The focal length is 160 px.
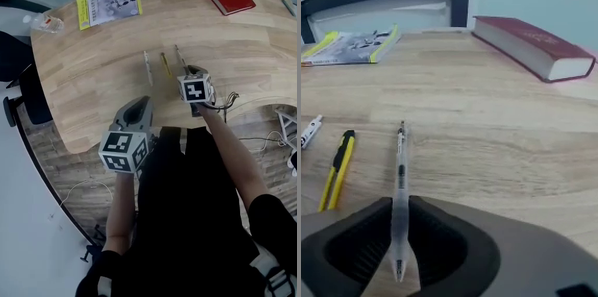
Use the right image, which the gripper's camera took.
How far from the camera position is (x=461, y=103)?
206 millimetres

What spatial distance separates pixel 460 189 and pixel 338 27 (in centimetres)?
109.0

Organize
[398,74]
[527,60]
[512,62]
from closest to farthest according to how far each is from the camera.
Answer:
[398,74]
[527,60]
[512,62]

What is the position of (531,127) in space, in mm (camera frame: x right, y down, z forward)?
(103, -23, 195)

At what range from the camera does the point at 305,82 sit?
208 mm

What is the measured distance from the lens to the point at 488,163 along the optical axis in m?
0.160

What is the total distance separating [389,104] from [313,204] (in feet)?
0.490

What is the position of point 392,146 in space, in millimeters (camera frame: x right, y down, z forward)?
(-59, -1, 156)

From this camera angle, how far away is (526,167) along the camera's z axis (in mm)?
162

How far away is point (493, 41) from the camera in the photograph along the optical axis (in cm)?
33.4

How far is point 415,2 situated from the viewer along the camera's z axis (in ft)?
1.874

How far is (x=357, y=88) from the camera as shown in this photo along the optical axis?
0.207 meters

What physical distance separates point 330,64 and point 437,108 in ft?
0.931

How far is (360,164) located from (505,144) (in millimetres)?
154

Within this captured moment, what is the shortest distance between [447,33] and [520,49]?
227mm

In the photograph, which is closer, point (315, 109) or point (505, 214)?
point (505, 214)

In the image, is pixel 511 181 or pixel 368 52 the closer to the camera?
pixel 511 181

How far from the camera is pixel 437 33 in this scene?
385 millimetres

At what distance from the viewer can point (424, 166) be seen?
14.9 centimetres

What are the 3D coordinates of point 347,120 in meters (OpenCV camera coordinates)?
(-0.128, -0.033, 0.167)

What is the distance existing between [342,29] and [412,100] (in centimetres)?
94.6

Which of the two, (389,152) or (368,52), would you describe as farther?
(368,52)

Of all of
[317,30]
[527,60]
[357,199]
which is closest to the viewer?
[357,199]
